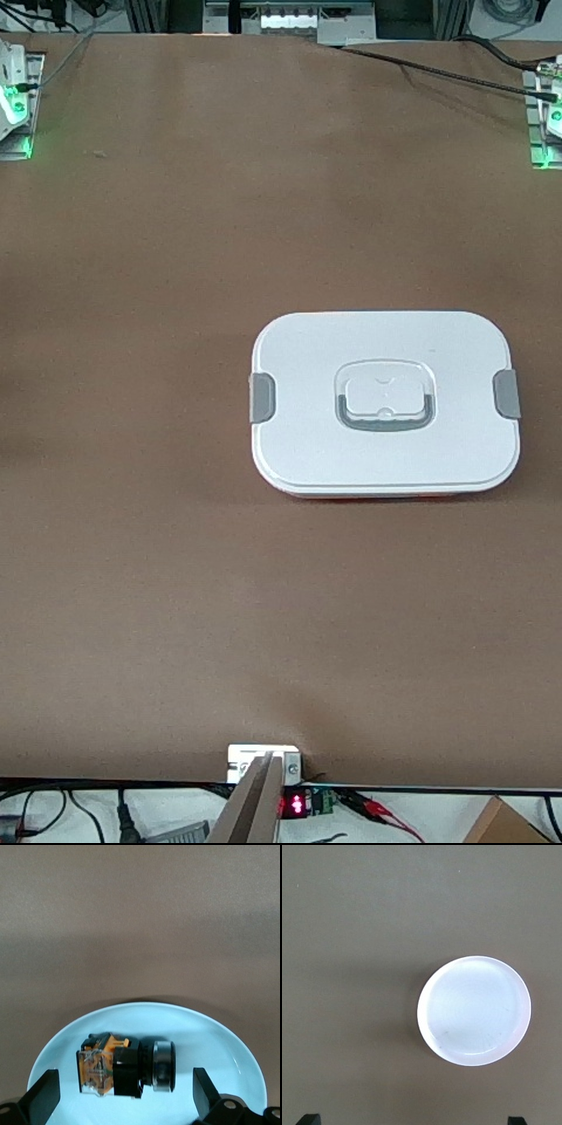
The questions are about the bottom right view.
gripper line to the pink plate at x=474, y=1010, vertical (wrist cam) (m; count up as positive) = +0.013
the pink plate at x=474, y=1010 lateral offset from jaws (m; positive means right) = +0.075
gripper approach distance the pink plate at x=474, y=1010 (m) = 0.368
